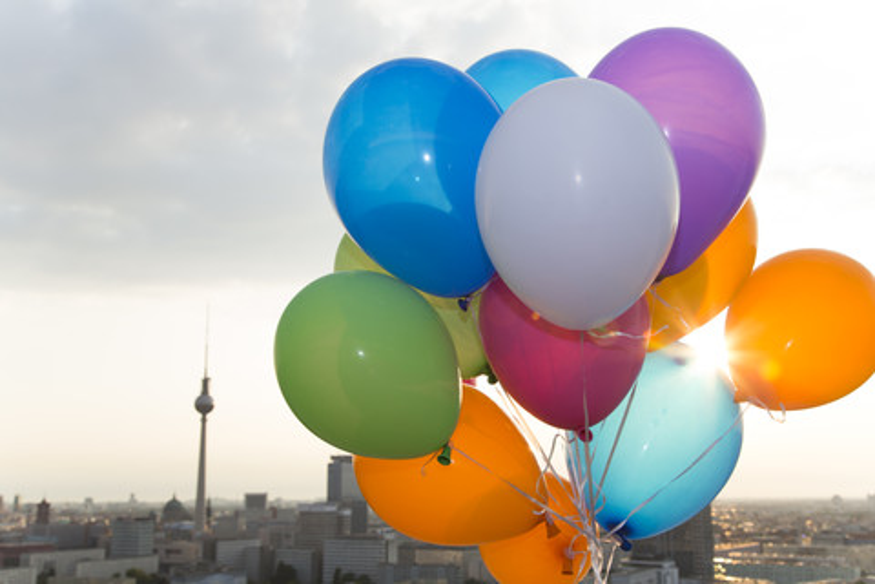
Looking through the camera, the green balloon near (369,365) is about 163 cm away.
Of the orange balloon near (460,482) and the spot at (571,292), the one with the larger depth is the orange balloon near (460,482).
Of the white balloon near (576,201) and the spot at (496,83), the lower depth value goes to the white balloon near (576,201).
